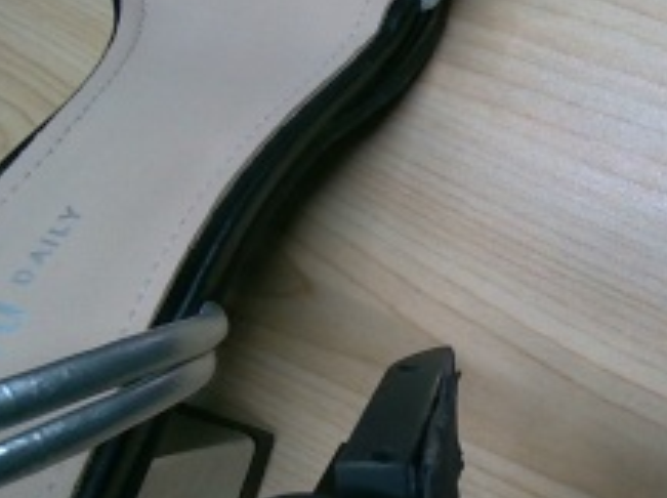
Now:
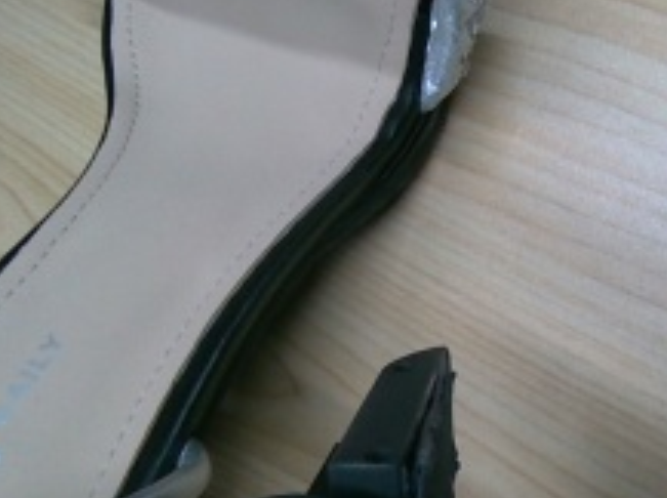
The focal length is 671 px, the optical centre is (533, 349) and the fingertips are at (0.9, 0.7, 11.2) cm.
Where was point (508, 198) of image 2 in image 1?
[511, 95]
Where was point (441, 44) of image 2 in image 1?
out of view
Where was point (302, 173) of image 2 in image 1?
[304, 64]
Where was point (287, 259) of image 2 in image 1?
[292, 144]
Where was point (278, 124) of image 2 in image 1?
[281, 21]
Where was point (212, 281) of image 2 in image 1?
[222, 158]
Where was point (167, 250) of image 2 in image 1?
[177, 134]
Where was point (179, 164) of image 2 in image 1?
[186, 60]
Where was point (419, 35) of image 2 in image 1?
out of view
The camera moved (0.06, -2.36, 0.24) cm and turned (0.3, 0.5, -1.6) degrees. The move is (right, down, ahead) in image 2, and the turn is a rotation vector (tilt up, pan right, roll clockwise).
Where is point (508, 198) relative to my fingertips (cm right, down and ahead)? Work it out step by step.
Same point in image 1: (511, 95)
Lens distortion: small
Corrected for the turn = (511, 95) rotated by (-0.3, -0.5, 1.6) degrees = (512, 98)
Disparity in y = 98 - 198 = -100 px
Pixels from centre = 98 - 349 = -251 px
Depth = (focal length * move down - pixels from centre * move ahead) / disparity = (671 * (-2.36) - (-251) * 0.24) / (-100) = (-1583.56 - (-60.24)) / (-100) = -1523.32 / (-100) = 15.2 cm
Right of the camera = (x - centre x) * depth / focal length = (508 - 533) * 15.2 / 671 = -0.6 cm
Down from the camera = (y - centre y) * depth / focal length = (198 - 349) * 15.2 / 671 = -3.4 cm
Offset = (right, down, depth) - fingertips = (-0.6, -3.4, 15.2) - (0.9, 0.7, 11.2) = (-1.5, -4.1, 4.0) cm
Between the fingers? no
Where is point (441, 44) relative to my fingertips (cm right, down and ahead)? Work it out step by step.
Same point in image 1: out of view, so can't triangulate
Depth ≈ 13.8 cm
Right of the camera = (x - centre x) * depth / focal length = (441 - 533) * 13.8 / 671 = -1.9 cm
Down from the camera = (y - centre y) * depth / focal length = (44 - 349) * 13.8 / 671 = -6.3 cm
Offset = (right, down, depth) - fingertips = (-1.9, -6.3, 13.8) - (0.9, 0.7, 11.2) = (-2.8, -7.0, 2.6) cm
Between the fingers? no
